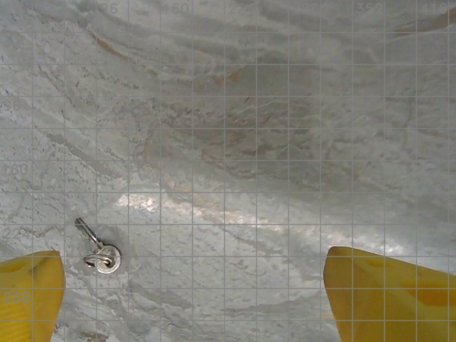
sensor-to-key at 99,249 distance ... 17.7 cm
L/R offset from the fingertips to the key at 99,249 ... left: 5.1 cm
